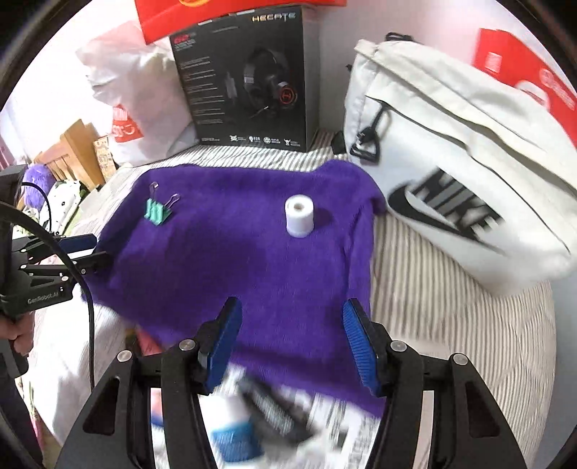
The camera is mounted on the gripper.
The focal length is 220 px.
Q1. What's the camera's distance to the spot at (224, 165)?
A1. 0.327 m.

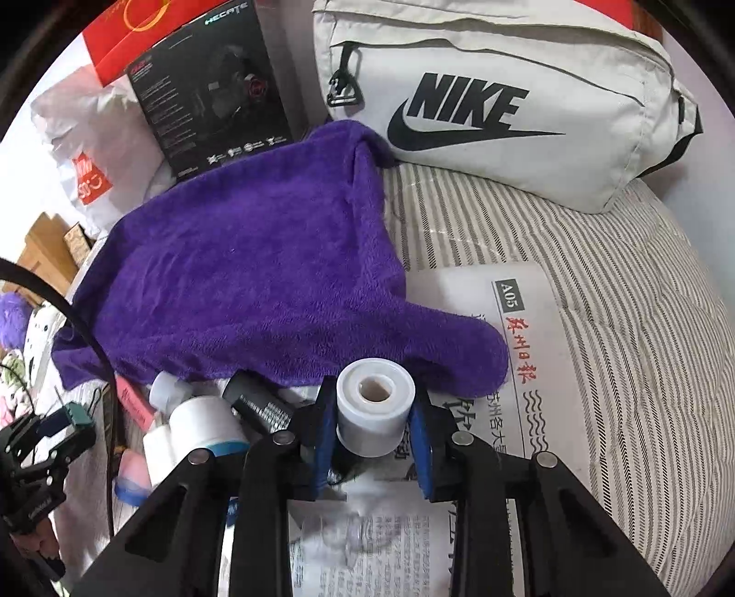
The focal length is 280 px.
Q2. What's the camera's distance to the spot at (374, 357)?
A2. 0.119 m.

